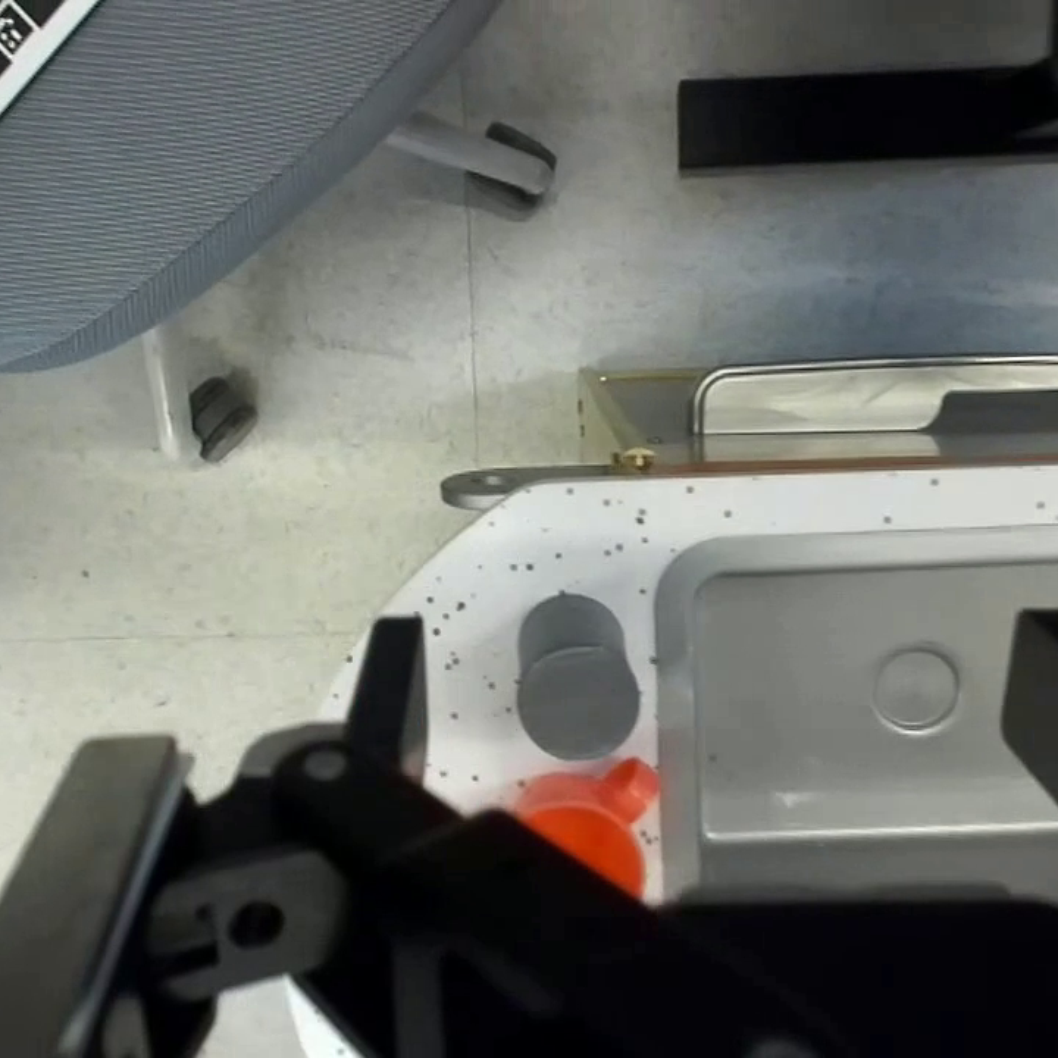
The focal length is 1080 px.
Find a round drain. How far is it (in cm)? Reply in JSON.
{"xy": [916, 685], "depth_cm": 49.7}
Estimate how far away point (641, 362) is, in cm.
95.5
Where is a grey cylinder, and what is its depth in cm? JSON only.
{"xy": [576, 700], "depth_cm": 36.6}
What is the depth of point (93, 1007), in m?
0.081
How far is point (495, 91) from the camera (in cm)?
91.3
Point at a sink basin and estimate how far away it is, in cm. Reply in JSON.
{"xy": [851, 788], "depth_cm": 50.5}
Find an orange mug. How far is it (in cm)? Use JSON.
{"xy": [582, 810], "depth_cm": 40.1}
